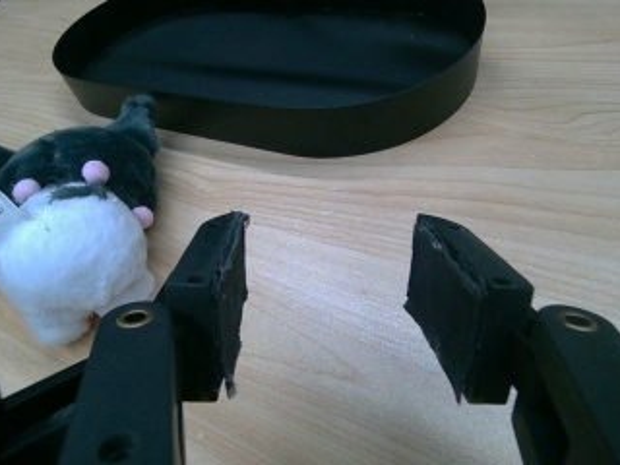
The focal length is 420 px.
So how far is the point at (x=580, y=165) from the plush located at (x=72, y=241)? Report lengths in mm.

207 millimeters

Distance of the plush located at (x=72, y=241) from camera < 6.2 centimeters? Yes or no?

no

